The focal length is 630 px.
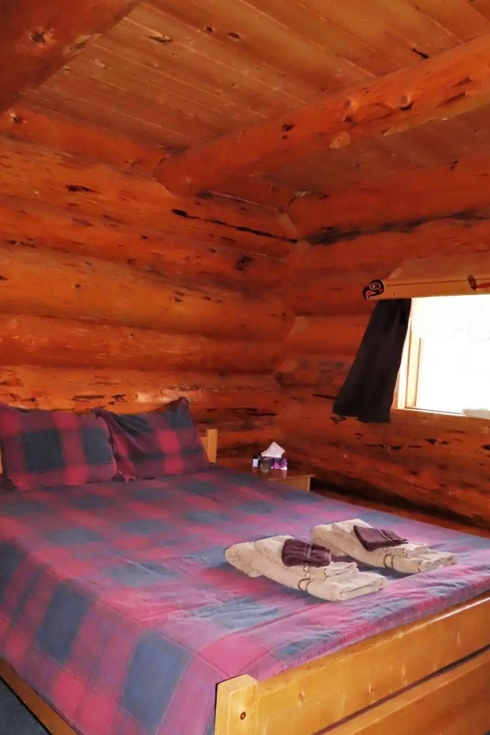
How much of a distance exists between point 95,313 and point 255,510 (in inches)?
55.1

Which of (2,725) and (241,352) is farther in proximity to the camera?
(241,352)

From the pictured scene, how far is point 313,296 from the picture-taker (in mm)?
4174

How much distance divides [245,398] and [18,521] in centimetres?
210

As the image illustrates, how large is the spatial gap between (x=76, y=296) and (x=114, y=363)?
0.45 m

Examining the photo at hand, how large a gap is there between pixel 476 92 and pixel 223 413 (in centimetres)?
251

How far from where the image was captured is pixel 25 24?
192cm

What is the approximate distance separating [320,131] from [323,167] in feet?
3.29

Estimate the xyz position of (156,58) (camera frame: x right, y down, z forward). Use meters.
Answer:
(-0.34, -1.18, 2.46)

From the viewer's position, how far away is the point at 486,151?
10.5ft

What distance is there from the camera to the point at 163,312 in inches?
144

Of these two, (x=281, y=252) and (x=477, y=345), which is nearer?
(x=477, y=345)

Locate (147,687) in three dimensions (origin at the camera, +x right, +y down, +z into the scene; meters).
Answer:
(-0.22, 0.72, 1.39)

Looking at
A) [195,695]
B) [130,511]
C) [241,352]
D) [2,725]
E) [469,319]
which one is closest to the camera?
[195,695]

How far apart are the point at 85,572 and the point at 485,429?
223 cm

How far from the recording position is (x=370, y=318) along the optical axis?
379cm

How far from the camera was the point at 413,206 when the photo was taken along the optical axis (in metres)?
3.56

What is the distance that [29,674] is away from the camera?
173cm

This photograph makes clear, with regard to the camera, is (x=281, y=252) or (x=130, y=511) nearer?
(x=130, y=511)

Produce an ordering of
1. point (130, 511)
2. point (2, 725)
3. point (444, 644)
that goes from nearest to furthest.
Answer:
point (444, 644) < point (2, 725) < point (130, 511)

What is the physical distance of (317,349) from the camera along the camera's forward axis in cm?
420

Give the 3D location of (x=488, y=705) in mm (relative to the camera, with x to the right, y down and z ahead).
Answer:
(744, 1033, 1867)

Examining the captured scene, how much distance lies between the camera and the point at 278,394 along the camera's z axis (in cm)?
444
